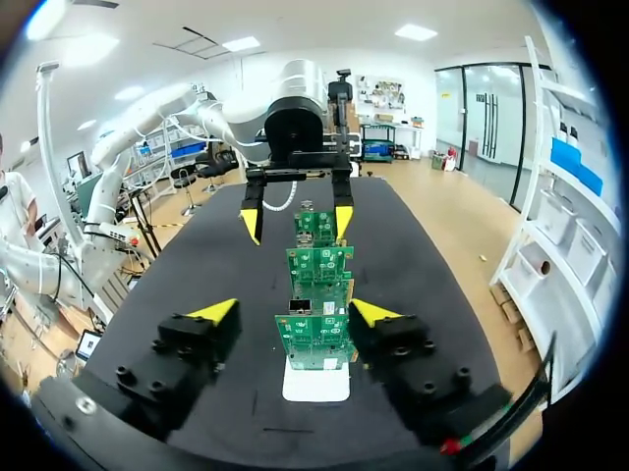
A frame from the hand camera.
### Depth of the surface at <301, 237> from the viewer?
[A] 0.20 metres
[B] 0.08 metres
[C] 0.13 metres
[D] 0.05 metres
A

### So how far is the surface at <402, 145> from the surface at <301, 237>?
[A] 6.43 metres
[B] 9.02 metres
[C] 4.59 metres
C

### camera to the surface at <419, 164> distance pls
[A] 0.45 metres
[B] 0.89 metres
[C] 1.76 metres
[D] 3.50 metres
D

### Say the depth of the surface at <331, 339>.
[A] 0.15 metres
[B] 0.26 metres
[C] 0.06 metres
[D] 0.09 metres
A

